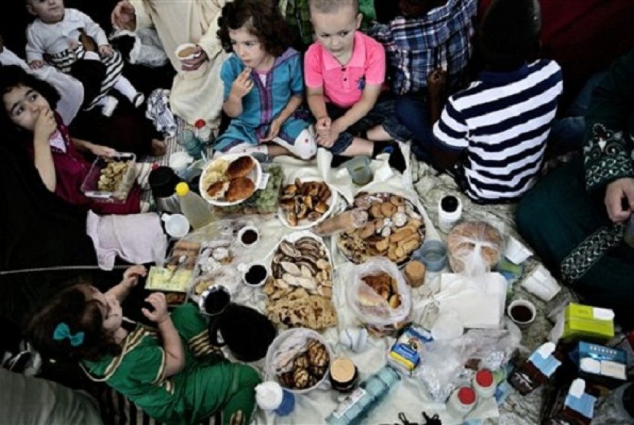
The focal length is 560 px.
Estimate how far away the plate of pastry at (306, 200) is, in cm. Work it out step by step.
Edge pixels: (278, 203), (334, 203)
Actual size ≈ 20.5 cm
Size in the image = 334 − 278 = 56 px
Distance from the camera = focal length × actual size / size in the image = 560 × 20.5 / 56 = 205.0 cm
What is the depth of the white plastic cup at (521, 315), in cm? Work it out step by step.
Edge pixels: (506, 313), (536, 313)
Actual size ≈ 9.7 cm
Size in the image = 536 − 506 = 30 px
Distance from the camera = focal length × actual size / size in the image = 560 × 9.7 / 30 = 181.1 cm
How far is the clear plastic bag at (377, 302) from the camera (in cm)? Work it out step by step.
Edge pixels: (379, 257), (379, 329)
Actual size ≈ 22.9 cm
Size in the image = 329 − 257 = 72 px
Distance from the camera = focal length × actual size / size in the image = 560 × 22.9 / 72 = 178.1 cm
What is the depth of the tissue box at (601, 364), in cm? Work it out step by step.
Edge pixels: (569, 355), (627, 368)
Actual size ≈ 16.2 cm
Size in the image = √((627 − 569)² + (368 − 355)²) = 59 px
Distance from the camera = focal length × actual size / size in the image = 560 × 16.2 / 59 = 153.8 cm
